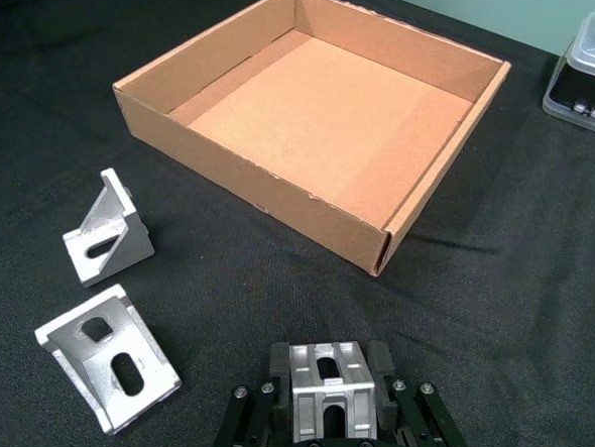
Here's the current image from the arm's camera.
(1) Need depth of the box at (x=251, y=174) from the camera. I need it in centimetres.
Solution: 22.5
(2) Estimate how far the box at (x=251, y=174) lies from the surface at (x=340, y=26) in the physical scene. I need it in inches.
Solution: 8.1
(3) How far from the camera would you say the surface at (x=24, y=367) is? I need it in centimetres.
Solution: 18.5
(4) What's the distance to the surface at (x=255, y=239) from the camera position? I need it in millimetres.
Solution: 235
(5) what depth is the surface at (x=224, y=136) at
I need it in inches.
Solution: 11.2
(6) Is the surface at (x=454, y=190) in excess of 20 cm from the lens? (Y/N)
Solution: Y
